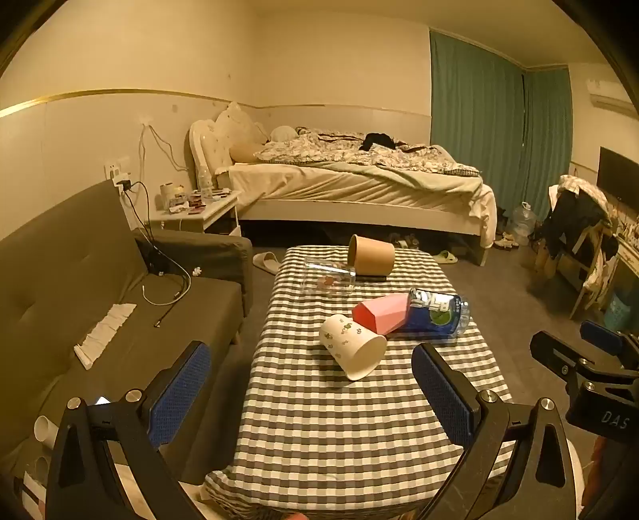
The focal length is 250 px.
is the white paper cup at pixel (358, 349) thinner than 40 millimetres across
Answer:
No
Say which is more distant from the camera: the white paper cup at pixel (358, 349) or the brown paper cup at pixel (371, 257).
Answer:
The brown paper cup
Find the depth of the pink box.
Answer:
350 millimetres
